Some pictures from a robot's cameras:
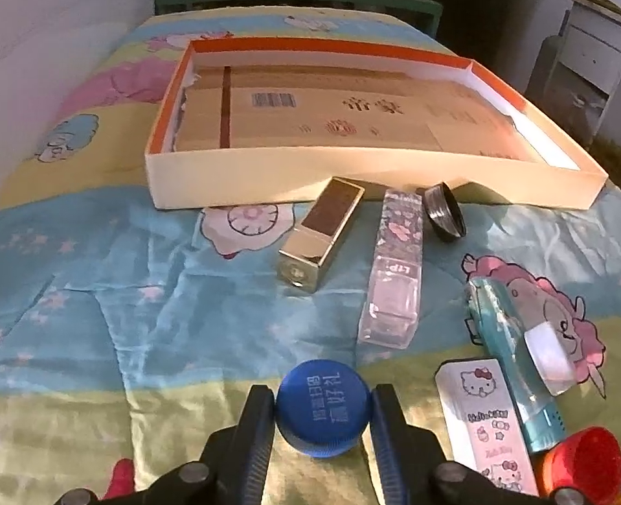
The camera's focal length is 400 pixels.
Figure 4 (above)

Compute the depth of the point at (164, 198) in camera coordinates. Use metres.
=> About 0.189 m from the camera.
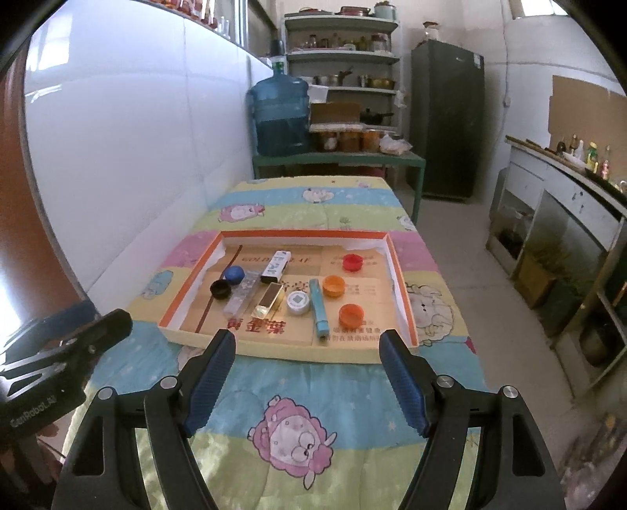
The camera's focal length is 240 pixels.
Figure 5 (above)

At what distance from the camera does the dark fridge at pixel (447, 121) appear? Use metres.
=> The dark fridge at pixel (447, 121) sits about 1.487 m away.
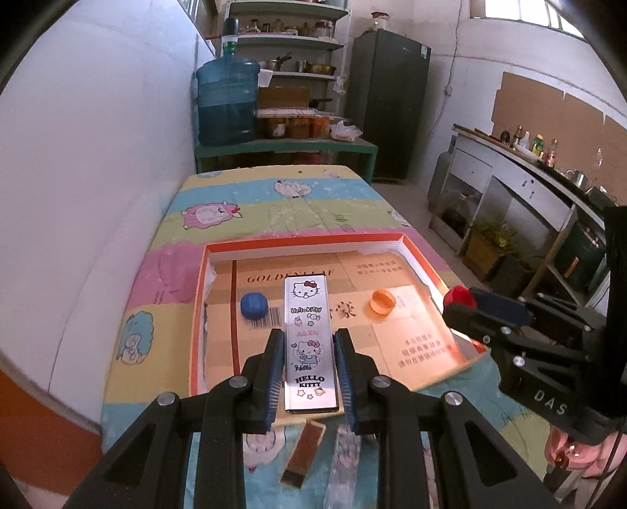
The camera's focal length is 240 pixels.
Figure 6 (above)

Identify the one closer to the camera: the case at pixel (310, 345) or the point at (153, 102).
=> The case at pixel (310, 345), I think.
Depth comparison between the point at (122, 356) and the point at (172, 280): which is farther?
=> The more distant is the point at (172, 280).
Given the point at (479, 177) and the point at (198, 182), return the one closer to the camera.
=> the point at (198, 182)
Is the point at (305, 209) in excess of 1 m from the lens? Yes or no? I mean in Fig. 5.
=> No.
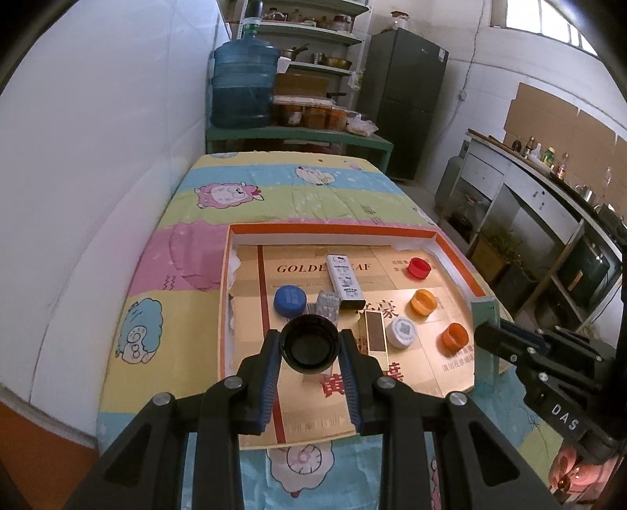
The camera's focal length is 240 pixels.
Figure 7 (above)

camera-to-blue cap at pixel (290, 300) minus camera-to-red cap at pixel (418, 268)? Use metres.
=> That's about -0.085 m.
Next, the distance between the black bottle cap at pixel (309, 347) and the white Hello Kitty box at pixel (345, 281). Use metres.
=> Looks like 0.130 m.
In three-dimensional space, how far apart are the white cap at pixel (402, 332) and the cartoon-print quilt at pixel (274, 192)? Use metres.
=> Approximately 0.317 m.
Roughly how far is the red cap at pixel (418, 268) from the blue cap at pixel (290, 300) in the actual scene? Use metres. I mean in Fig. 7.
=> They're about 0.184 m apart.
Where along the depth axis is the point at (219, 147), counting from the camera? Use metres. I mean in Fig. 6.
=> It's about 0.823 m away.
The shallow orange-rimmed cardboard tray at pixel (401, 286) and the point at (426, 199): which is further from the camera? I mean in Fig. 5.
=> The point at (426, 199) lies farther out.
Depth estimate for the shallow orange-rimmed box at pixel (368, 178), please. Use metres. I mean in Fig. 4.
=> The camera is 0.202 m from the shallow orange-rimmed box at pixel (368, 178).
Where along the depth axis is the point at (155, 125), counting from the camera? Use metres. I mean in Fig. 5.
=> 0.343 m.
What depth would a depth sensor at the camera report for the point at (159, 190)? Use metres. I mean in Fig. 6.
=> That's 0.424 m.
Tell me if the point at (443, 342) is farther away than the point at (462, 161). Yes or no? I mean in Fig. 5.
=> No.
